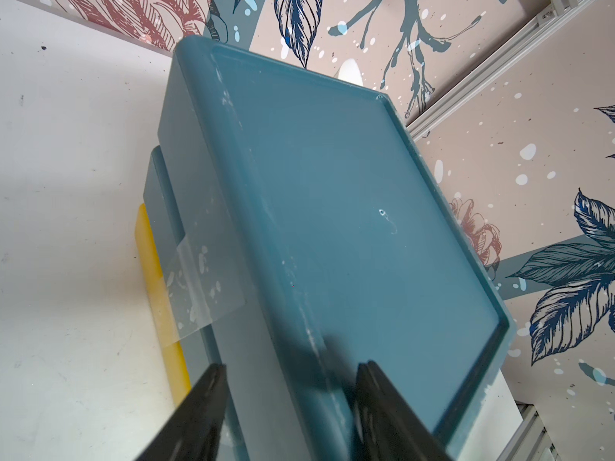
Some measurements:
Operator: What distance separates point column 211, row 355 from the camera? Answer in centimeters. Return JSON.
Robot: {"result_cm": 14.1}
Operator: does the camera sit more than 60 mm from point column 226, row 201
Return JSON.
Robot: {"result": true}
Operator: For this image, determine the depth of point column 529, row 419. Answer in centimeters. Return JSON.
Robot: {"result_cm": 62.0}
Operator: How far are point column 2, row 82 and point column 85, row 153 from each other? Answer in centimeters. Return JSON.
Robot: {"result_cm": 10.7}
